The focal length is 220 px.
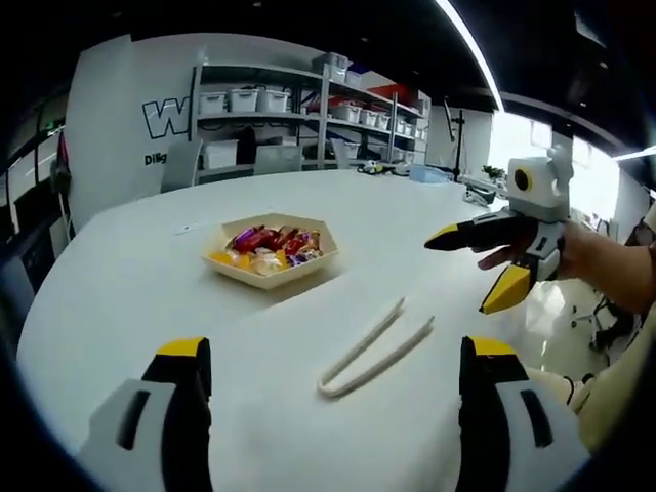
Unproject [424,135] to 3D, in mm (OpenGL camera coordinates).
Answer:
(1948, 2321, -3872)

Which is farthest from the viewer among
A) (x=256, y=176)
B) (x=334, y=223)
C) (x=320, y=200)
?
(x=256, y=176)

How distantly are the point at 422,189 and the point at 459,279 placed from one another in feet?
2.730

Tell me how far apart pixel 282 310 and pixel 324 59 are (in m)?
2.994

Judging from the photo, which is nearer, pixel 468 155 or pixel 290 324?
pixel 290 324

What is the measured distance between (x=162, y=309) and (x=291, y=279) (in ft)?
0.581

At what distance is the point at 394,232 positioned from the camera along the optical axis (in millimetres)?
454

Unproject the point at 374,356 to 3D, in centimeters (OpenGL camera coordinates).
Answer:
(3.9, -10.4, -18.2)

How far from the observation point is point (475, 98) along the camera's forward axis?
354.6 cm

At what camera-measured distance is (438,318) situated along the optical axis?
0.226m

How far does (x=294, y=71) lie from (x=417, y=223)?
2.394 m

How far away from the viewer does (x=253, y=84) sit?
78.68 inches

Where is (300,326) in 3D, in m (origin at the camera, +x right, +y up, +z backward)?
(-0.033, -0.084, -0.211)

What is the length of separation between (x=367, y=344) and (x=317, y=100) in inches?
127.63

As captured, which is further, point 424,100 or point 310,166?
point 424,100

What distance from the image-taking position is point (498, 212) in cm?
20.1

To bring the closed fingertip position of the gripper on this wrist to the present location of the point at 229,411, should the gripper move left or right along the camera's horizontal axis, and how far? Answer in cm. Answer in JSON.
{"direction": "left", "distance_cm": 7.8}

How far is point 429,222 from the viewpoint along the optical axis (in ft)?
1.756

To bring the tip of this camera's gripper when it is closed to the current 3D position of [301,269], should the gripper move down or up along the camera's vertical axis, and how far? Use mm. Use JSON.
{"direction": "up", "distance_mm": 21}

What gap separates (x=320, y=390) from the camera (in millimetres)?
146

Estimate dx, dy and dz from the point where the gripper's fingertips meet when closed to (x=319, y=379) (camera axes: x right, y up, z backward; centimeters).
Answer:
(-0.9, -6.1, -3.0)

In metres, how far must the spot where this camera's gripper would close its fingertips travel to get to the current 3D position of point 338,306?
0.120

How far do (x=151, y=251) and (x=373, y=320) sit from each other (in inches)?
16.21

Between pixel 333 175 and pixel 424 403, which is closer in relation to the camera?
pixel 424 403

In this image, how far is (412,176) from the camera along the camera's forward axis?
1.269m

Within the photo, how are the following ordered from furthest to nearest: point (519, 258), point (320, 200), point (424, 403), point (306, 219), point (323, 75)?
point (323, 75), point (320, 200), point (306, 219), point (519, 258), point (424, 403)

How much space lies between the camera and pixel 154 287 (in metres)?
0.227
